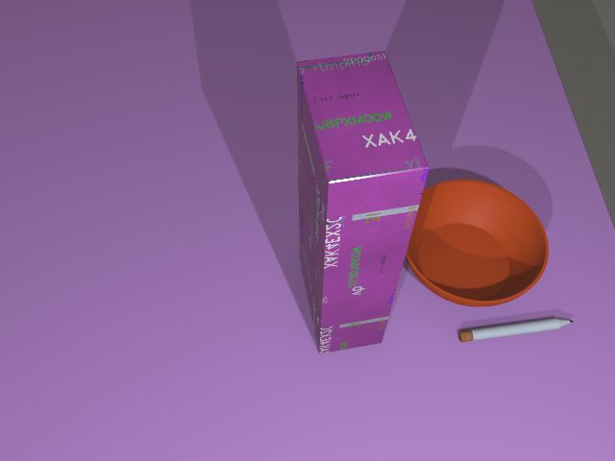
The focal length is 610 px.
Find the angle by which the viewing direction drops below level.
57°.
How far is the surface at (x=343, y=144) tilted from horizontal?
0°.
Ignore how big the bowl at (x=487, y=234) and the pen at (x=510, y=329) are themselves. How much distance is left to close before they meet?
0.8 inches.
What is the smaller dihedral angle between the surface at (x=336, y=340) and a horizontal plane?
90°.
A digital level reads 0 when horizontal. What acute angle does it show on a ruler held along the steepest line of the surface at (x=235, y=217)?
0°.
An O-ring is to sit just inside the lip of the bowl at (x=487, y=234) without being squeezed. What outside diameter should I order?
5.1 inches.
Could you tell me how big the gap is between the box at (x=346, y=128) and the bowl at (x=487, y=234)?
1.3 inches.
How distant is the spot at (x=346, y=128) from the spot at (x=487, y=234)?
12.1 inches.
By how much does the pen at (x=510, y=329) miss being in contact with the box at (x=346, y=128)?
2.8 inches.
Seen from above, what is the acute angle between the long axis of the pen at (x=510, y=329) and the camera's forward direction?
81°.
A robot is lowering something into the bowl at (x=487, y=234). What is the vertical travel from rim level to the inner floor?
1.7 inches.
